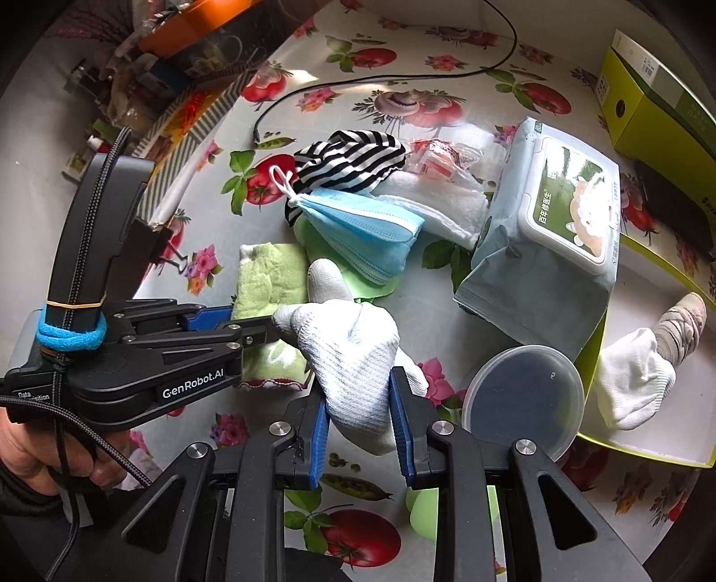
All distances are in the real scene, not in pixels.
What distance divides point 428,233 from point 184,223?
290mm

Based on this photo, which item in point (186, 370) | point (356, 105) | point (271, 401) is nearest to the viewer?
point (186, 370)

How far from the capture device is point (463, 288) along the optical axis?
160mm

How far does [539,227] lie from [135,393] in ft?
0.654

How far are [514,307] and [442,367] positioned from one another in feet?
0.214

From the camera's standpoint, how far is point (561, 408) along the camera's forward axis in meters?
0.107

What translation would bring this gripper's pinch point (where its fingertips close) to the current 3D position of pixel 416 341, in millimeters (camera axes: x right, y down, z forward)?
(40, -10, 62)

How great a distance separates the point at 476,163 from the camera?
8.18 inches

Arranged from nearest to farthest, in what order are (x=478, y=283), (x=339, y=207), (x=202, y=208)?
1. (x=478, y=283)
2. (x=339, y=207)
3. (x=202, y=208)

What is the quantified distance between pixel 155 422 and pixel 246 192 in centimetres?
28.9

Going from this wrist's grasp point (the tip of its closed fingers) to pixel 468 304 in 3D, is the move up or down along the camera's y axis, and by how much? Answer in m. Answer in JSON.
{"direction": "up", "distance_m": 0.037}

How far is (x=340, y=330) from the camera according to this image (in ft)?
0.379

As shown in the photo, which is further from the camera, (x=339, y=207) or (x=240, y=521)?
(x=339, y=207)

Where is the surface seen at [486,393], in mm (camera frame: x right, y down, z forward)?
(63, 44, 120)

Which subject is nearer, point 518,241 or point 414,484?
point 414,484

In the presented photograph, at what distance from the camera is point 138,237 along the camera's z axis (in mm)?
316

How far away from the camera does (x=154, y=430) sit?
237 mm

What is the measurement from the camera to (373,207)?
0.579 feet

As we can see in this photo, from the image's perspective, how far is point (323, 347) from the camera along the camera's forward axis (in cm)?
11.0

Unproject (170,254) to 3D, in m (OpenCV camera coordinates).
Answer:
(-0.234, -0.062, 0.283)

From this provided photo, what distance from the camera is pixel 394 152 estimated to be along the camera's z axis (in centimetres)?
19.6

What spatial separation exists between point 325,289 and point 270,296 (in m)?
0.071

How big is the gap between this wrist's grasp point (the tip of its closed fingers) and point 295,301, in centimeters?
8.9

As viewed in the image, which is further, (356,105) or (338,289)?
(356,105)

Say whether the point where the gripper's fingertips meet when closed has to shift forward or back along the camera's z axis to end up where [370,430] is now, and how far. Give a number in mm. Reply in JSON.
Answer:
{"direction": "back", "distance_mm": 21}

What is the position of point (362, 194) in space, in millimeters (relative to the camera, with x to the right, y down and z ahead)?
(3, -83, 198)

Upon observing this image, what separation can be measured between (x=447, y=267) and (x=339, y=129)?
0.191 m
